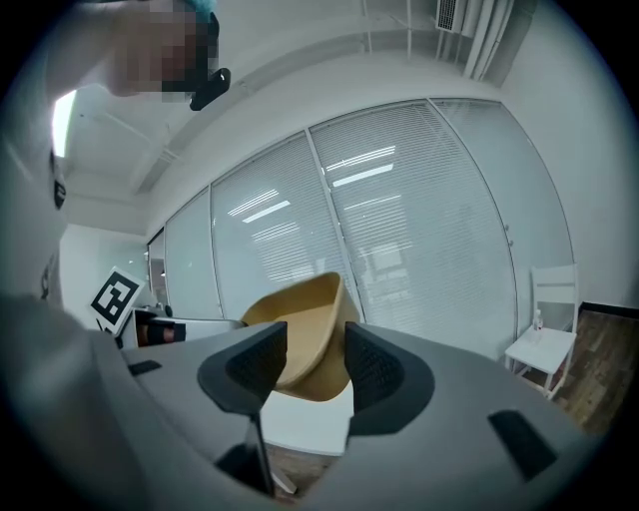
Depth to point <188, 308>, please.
124.8 centimeters
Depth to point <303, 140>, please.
103.3 centimeters
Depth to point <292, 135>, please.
104.0 centimeters
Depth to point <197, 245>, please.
124.5 centimeters
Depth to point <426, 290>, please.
74.1 centimeters
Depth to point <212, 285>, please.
114.9 centimeters
